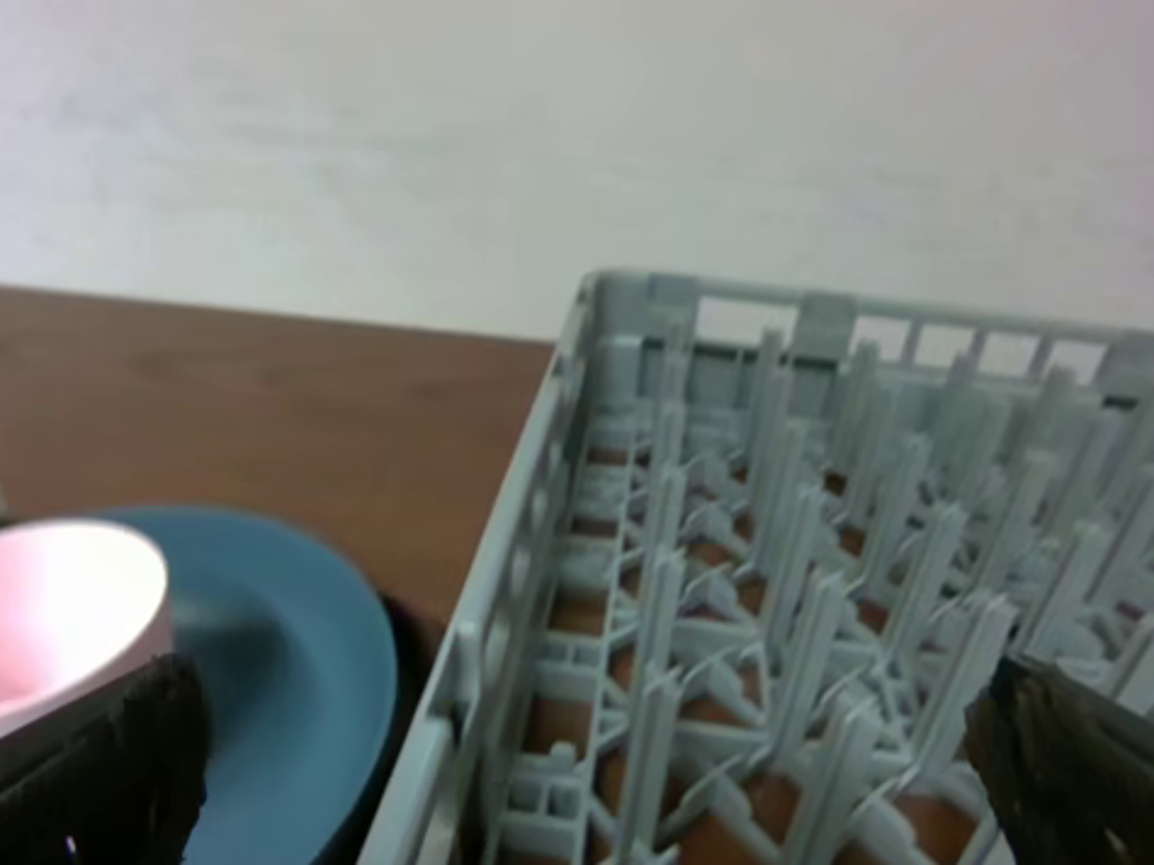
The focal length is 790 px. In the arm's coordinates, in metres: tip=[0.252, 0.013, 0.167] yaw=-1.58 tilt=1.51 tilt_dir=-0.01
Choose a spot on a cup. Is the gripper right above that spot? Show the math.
Cup: at (25, 618)
Going straight down, the gripper lands: below the picture
Gap right in the picture ≈ -0.171 m
Gap up in the picture ≈ 0.120 m
Picture right, in the arm's axes = (cos(yaw), sin(yaw)) = (cos(-1.58), sin(-1.58)) = (-0.009, -1.000)
Picture up, in the arm's axes = (-sin(yaw), cos(yaw)) = (1.000, -0.009)
Move = gap right × picture right + gap up × picture up = -0.171 × (-0.009, -1.000) + 0.120 × (1.000, -0.009) = (0.122, 0.170) m
Goal = tip + move = (0.252, 0.013) + (0.122, 0.170) = (0.374, 0.183) m
Distance to move = √(0.122² + 0.170²) = 0.209 m
Lined up (within 0.02 m)? 0.209 ≥ 0.02, so no
